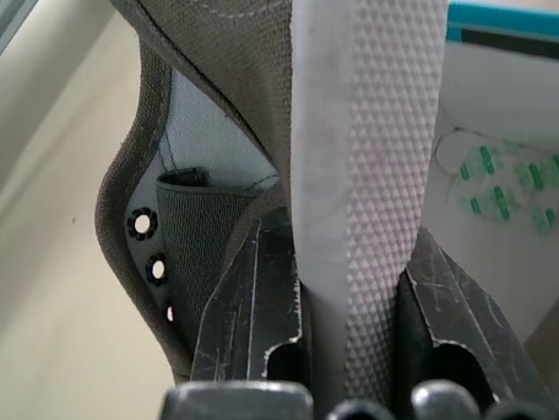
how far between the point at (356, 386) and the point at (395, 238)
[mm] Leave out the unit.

21

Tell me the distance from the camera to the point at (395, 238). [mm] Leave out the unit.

63

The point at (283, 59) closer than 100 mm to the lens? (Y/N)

Y

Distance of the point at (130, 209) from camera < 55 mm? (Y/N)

N

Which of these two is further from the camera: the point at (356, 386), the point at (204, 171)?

point at (204, 171)

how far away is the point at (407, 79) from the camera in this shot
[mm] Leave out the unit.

60

